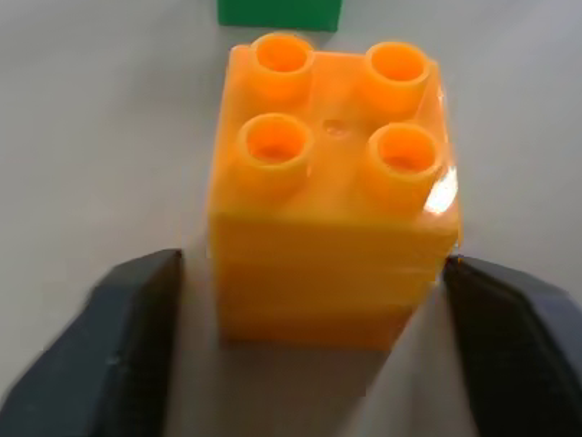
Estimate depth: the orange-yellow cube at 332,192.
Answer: Looks like 7.5 cm.
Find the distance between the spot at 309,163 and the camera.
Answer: The camera is 7.4 cm from the spot at 309,163.
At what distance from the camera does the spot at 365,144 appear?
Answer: 8.1 cm or so.
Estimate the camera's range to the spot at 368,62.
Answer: The spot at 368,62 sits about 8.4 cm away.
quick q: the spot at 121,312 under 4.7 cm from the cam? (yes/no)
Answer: No
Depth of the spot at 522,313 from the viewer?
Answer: Its depth is about 7.7 cm.
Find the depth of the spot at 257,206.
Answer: The spot at 257,206 sits about 7.3 cm away.
